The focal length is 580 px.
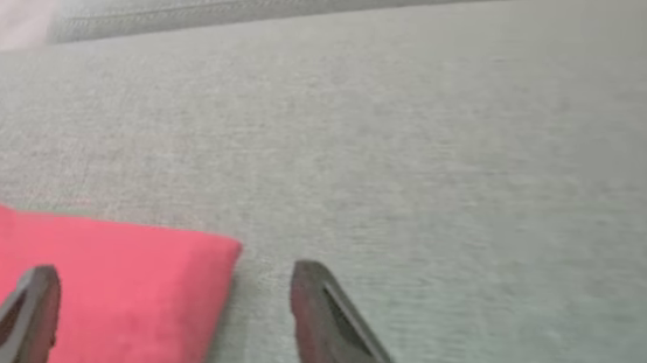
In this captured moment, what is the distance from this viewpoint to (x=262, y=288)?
0.168 metres

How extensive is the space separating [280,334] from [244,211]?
0.171 ft

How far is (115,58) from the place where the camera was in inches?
12.38

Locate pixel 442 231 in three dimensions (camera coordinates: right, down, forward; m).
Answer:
(0.035, 0.016, 0.190)

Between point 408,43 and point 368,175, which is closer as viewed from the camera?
point 368,175

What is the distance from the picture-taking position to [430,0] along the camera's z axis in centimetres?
52.8

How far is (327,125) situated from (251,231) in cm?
6.9

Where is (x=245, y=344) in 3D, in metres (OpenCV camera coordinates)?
(-0.020, 0.044, 0.153)

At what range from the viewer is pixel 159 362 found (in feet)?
0.427

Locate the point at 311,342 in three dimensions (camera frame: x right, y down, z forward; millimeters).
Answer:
(-2, 26, 93)

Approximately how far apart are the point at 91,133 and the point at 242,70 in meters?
0.083

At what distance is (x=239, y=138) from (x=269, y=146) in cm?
1.4

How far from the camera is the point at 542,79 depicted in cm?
27.2

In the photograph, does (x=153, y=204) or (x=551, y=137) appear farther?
(x=551, y=137)

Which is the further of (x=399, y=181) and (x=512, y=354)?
(x=399, y=181)

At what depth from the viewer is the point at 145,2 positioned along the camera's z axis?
1.724ft

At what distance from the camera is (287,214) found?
19.5 centimetres

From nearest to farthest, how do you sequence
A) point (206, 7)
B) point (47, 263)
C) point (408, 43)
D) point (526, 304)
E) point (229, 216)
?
point (47, 263) → point (526, 304) → point (229, 216) → point (408, 43) → point (206, 7)

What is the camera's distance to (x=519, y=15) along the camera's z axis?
0.340 m

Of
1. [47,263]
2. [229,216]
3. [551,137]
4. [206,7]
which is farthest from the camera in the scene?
[206,7]

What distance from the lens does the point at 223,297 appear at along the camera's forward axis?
155 mm

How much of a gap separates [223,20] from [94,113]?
0.982ft

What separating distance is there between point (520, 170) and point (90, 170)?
0.153 m
